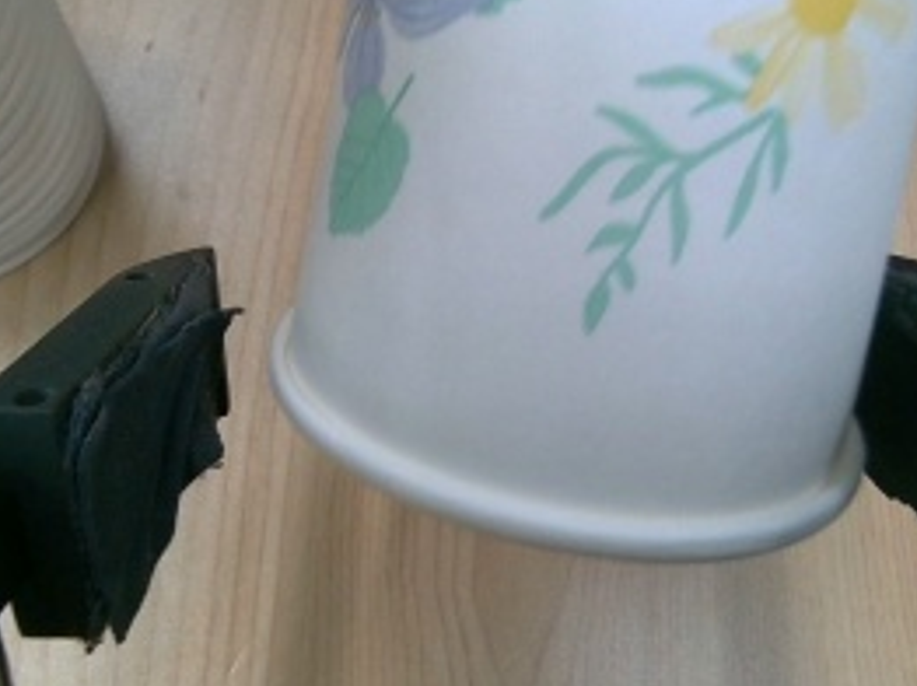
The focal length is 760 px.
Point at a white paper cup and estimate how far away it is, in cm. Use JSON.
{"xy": [638, 43], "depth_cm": 5.5}
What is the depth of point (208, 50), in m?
0.184
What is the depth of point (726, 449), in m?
0.066
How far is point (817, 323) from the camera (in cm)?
6.5
